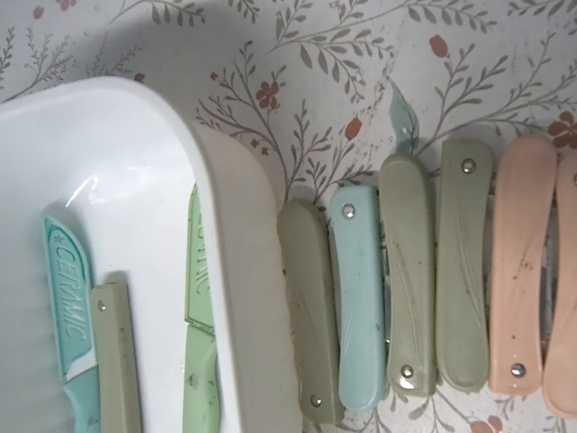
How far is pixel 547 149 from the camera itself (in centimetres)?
14.9

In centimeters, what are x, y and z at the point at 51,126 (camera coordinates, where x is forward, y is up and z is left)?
(21.9, 3.7, 10.1)

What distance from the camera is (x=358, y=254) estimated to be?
0.19 m

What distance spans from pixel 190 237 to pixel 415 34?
144mm

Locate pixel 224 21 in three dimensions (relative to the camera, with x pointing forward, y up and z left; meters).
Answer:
(0.232, 0.091, 0.029)

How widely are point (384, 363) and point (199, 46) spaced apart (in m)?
0.18

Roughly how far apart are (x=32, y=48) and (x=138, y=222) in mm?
124

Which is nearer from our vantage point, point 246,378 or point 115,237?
point 246,378

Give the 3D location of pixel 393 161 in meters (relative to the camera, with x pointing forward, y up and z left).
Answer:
(0.179, 0.022, -0.045)

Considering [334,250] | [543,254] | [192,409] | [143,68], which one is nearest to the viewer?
[543,254]

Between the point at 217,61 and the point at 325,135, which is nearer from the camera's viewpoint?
the point at 325,135

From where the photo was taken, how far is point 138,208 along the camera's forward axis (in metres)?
0.26

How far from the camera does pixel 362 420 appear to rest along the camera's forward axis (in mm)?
200

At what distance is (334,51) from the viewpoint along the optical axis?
203 millimetres

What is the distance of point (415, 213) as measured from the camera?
0.571 ft

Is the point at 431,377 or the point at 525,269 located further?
the point at 431,377

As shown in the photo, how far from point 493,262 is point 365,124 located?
0.08 metres

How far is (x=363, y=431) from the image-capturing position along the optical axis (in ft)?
0.66

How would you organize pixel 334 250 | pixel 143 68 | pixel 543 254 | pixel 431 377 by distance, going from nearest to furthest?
pixel 543 254
pixel 431 377
pixel 334 250
pixel 143 68

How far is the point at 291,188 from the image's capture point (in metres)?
0.22

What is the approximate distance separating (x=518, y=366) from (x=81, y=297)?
23.7 cm

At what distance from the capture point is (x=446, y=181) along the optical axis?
0.17 metres

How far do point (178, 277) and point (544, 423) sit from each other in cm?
19.3
